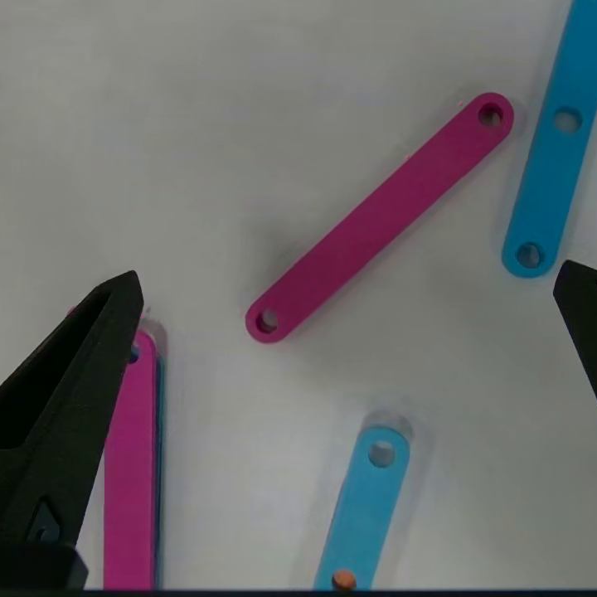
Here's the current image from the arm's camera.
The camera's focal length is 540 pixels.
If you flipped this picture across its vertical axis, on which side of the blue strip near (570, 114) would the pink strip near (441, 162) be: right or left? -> right
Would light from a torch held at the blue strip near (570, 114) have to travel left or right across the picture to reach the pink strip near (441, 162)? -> left
